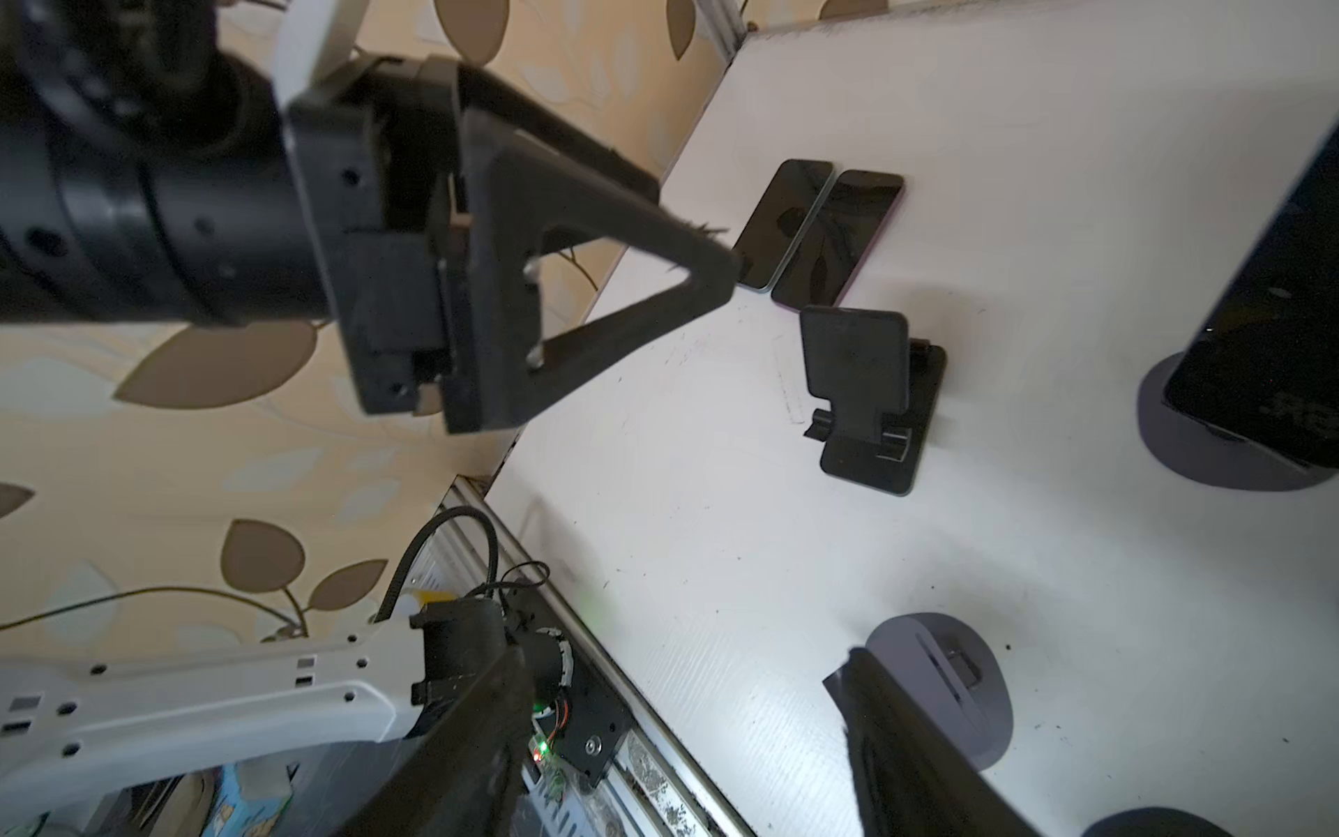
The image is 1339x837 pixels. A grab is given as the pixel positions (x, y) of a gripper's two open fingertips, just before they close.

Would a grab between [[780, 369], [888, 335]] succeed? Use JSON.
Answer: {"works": false, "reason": "finger_hits_object"}

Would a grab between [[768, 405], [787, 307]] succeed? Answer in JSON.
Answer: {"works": false, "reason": "misses"}

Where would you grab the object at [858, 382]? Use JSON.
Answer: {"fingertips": [[792, 351], [932, 352]]}

